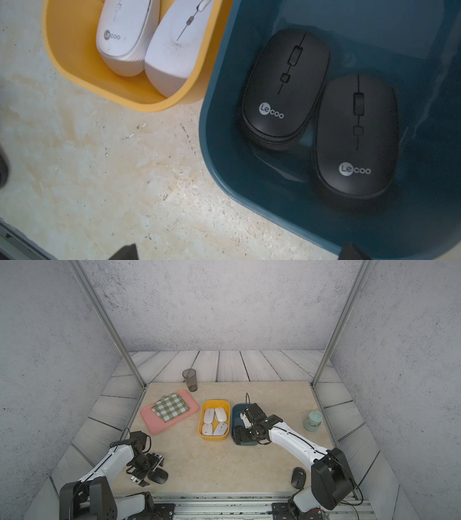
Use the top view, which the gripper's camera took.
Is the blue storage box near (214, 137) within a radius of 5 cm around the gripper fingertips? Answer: no
